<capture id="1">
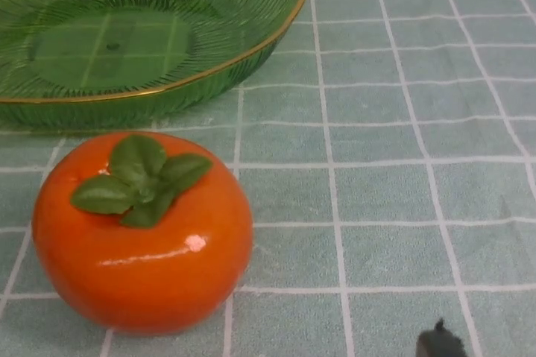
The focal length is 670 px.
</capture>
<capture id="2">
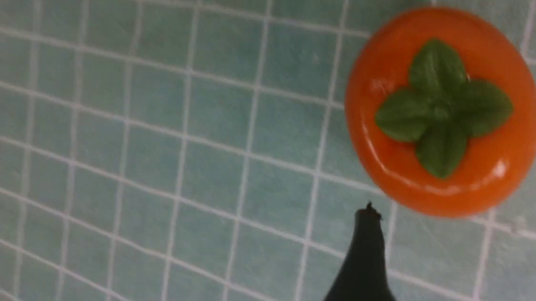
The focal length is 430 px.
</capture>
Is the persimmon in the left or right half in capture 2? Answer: Right.
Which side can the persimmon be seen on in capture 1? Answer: Left.
